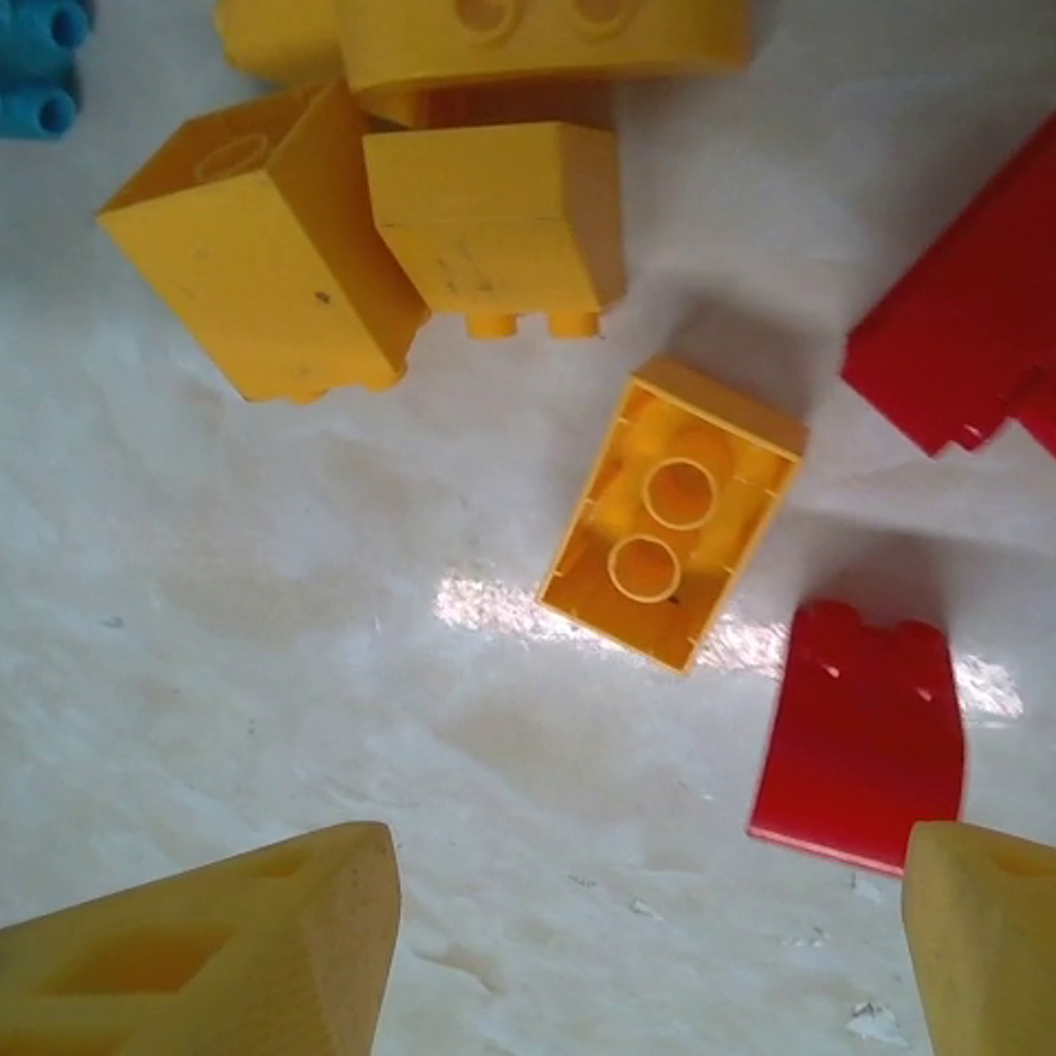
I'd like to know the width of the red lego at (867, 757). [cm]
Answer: roughly 3.1 centimetres
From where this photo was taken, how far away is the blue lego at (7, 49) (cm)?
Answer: roughly 15.2 centimetres
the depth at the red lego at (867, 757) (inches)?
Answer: roughly 5.4 inches
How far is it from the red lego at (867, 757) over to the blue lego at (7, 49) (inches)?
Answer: roughly 7.6 inches
